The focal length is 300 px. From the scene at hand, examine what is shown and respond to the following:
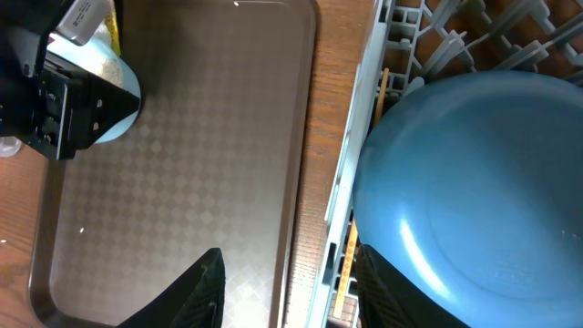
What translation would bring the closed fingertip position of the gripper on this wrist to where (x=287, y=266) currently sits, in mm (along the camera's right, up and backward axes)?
(-1, -71, -206)

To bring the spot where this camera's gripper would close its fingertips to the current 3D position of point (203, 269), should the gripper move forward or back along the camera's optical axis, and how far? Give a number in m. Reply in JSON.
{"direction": "back", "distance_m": 0.020}

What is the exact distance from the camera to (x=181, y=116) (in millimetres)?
335

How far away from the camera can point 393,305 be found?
6.1cm

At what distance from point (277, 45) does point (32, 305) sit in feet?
1.339

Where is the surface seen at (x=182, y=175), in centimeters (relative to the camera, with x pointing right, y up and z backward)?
(-11.8, -1.4, -33.0)

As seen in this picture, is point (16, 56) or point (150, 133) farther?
point (150, 133)

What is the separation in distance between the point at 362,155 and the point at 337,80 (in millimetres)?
115

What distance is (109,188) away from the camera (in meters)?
0.344

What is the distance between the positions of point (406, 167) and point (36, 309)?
432 millimetres

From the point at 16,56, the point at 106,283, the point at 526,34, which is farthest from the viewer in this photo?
the point at 106,283

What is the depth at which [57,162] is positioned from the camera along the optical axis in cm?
35.6

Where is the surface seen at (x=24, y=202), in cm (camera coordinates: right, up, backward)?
(-32.7, -5.0, -36.2)

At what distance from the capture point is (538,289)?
0.182 meters

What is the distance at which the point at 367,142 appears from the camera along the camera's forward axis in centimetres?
22.9

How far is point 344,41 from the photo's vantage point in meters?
0.311

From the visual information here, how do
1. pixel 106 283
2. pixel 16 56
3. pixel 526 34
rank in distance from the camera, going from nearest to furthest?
pixel 16 56, pixel 526 34, pixel 106 283

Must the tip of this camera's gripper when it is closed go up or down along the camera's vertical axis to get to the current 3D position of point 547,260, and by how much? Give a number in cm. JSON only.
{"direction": "down", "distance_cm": 2.5}

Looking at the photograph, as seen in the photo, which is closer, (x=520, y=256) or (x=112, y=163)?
(x=520, y=256)

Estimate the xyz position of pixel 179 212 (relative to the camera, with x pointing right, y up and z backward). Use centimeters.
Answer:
(-12.1, -5.6, -32.8)

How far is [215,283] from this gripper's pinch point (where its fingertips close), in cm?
2.4

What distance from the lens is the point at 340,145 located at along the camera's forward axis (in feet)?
1.001

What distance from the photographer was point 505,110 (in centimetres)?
19.0

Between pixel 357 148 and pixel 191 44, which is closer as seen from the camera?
pixel 357 148

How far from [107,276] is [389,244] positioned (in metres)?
0.317

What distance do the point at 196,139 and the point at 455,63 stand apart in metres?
0.275

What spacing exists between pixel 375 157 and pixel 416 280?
0.088 metres
